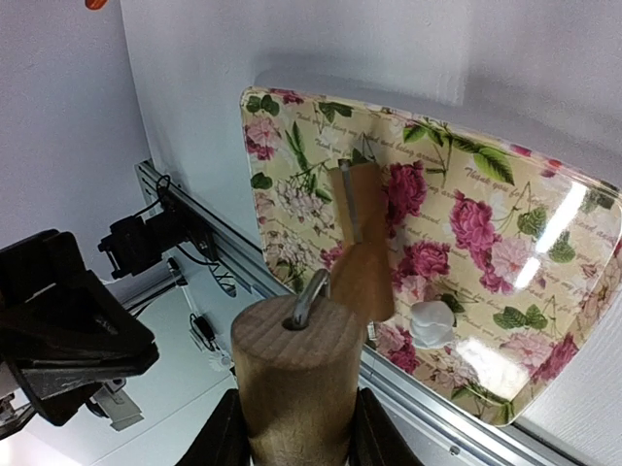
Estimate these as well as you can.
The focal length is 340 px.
The camera is separated from the point at (x=37, y=294) by 15cm.
The additional distance from the camera to the point at (x=418, y=200), beyond the point at (x=510, y=116), is 6cm.
Between the point at (x=481, y=267) and the point at (x=404, y=186), the distance is 7cm.
The image puts the point at (x=403, y=204) at a depth of 21cm.
